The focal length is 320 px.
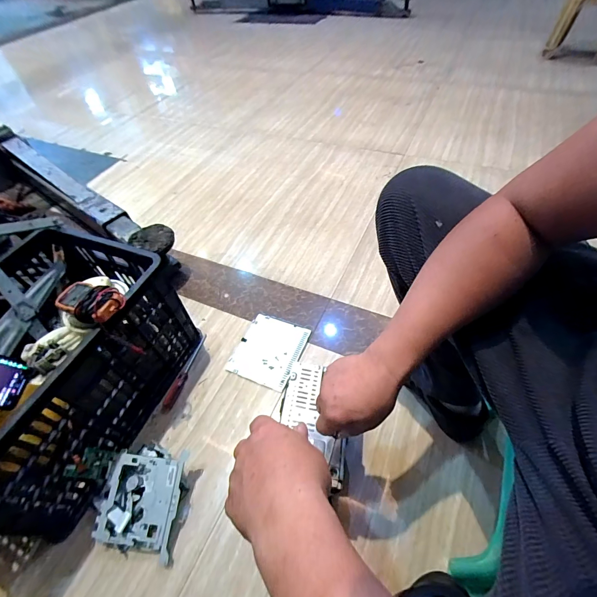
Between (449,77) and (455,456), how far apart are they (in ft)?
7.61

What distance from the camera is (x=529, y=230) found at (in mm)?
318

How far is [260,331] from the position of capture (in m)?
0.85

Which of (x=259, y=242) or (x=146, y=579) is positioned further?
(x=259, y=242)

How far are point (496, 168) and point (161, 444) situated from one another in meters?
1.45

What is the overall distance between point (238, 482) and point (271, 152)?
1424 mm

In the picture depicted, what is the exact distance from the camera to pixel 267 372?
77.2 centimetres

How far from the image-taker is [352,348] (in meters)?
0.80

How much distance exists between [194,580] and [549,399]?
61.7 cm

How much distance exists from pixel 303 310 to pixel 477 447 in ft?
1.61

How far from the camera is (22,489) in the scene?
0.50 m

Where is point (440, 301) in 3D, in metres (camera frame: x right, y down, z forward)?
(0.153, 0.003, 0.346)

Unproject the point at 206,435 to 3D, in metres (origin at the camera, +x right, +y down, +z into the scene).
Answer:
(-0.200, 0.296, 0.694)

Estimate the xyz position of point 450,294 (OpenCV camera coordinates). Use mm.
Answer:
(163, -5, 343)

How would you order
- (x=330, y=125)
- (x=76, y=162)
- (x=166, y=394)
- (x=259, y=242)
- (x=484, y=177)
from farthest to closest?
(x=330, y=125) > (x=76, y=162) > (x=484, y=177) > (x=259, y=242) > (x=166, y=394)

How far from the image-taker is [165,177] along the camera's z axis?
1.38 meters

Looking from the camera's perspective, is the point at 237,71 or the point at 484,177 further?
the point at 237,71

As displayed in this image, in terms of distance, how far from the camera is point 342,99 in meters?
1.85

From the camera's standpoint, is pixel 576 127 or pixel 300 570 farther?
pixel 576 127

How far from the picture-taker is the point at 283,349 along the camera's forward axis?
80.3cm

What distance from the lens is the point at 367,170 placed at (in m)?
1.31

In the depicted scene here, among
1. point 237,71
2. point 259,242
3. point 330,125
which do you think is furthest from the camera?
point 237,71

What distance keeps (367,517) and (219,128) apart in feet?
5.72
